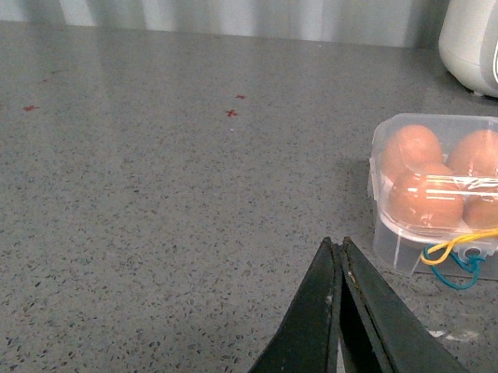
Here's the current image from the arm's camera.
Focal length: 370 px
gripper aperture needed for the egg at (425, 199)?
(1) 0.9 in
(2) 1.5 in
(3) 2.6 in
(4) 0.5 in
2
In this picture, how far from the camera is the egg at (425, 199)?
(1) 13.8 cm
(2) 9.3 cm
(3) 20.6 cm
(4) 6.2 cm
3
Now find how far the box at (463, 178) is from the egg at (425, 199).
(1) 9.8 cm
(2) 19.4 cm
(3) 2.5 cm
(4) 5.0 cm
3
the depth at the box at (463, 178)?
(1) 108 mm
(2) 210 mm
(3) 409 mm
2
